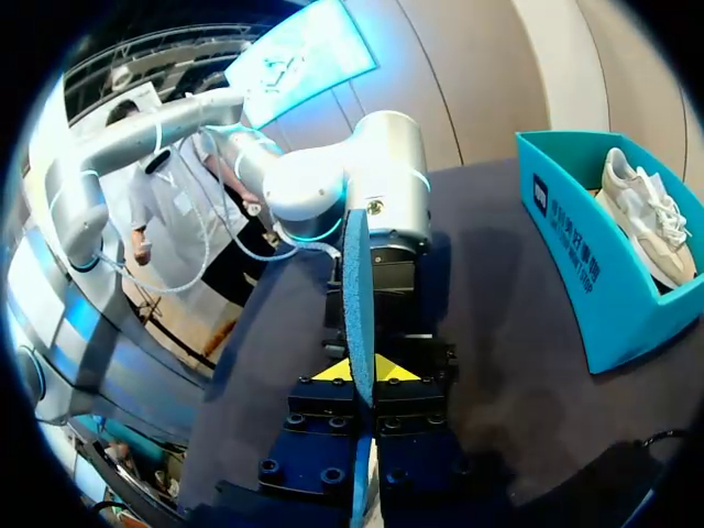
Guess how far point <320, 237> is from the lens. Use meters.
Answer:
0.319
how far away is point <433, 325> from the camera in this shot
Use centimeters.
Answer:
29.2
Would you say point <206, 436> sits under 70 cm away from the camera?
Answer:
Yes
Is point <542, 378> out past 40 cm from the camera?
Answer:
No
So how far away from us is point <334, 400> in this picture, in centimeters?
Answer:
7.6
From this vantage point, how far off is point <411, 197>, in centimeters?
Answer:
21.9
